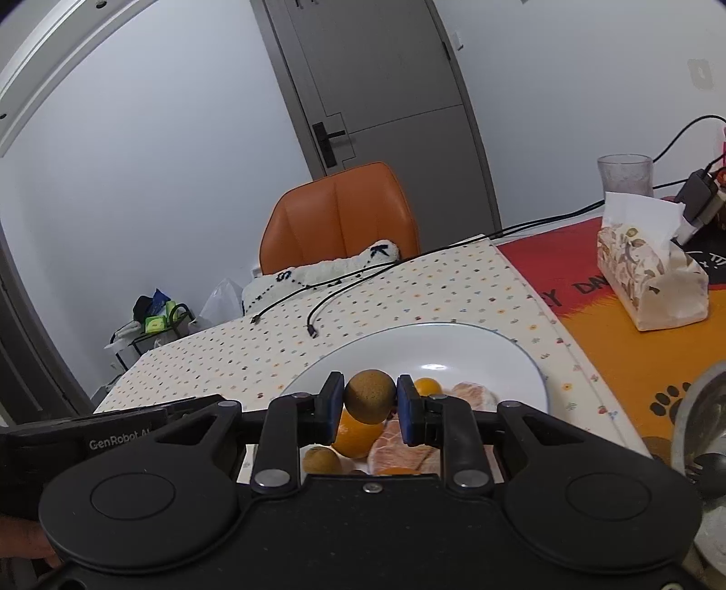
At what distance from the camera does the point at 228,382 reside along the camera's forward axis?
1.292 feet

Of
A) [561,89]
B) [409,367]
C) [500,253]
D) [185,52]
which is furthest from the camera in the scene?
[185,52]

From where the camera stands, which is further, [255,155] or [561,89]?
[255,155]

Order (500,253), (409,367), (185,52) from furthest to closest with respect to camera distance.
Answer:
(185,52) → (500,253) → (409,367)

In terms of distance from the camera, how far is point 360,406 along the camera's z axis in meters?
0.122

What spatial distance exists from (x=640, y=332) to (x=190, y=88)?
79.69 inches

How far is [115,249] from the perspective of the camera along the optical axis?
1685 millimetres

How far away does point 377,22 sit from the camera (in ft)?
4.201

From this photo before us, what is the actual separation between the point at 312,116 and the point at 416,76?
558 millimetres

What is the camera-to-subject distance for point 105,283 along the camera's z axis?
1.770 metres

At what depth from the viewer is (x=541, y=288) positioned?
36.0 centimetres

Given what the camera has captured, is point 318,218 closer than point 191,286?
Yes

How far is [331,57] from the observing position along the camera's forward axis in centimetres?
135.5

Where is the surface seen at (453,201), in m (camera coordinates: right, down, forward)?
(0.420, -0.517, 1.698)

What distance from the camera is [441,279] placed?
0.459 meters

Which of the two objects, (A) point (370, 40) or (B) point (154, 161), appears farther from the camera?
(B) point (154, 161)

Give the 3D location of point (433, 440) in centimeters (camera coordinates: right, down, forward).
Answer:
(1.8, 4.2, 9.4)

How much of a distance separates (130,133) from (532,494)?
221.3 centimetres

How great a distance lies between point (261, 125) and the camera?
1491 mm

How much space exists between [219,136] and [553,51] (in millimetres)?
1561

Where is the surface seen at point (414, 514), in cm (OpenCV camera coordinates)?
(0.7, 3.6, 4.8)

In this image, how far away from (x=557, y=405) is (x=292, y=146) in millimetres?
1675

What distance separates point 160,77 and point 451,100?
1601 millimetres
